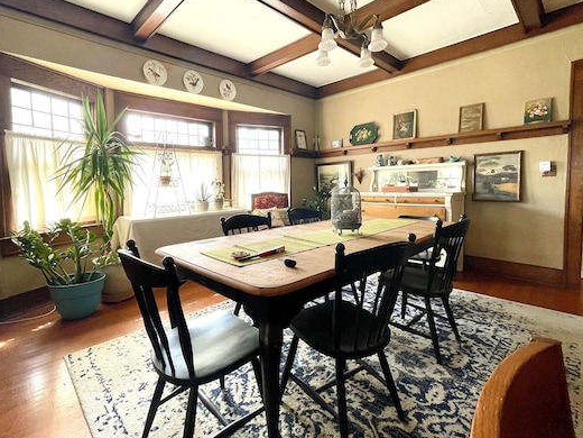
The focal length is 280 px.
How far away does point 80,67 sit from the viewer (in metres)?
2.50

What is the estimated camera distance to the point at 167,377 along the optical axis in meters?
1.11

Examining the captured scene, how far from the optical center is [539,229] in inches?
130

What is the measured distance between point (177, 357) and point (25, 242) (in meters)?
1.92

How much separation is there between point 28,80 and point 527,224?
538cm

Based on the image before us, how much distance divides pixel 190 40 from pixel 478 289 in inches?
168

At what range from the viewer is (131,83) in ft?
9.61

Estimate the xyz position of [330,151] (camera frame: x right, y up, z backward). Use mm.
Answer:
(667, 1231, -4949)

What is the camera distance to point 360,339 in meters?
1.37

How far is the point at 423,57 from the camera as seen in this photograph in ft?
12.3

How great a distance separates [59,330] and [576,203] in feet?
16.3

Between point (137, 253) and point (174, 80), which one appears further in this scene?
point (174, 80)

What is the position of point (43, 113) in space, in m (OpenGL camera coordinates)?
(-2.48, 1.05, -2.61)

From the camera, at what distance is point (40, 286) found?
2.57 meters

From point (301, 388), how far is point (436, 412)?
0.68 m

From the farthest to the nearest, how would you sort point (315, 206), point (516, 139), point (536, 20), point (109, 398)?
point (315, 206)
point (516, 139)
point (536, 20)
point (109, 398)

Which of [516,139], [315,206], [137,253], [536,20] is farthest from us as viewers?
[315,206]

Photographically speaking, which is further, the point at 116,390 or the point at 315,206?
the point at 315,206

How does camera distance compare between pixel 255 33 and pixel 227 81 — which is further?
pixel 227 81

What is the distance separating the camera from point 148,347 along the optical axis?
2003 millimetres

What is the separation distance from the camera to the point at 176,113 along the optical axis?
11.7 feet

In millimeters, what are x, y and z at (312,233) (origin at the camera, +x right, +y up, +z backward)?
(141, -91, -2055)

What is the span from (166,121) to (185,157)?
1.75ft
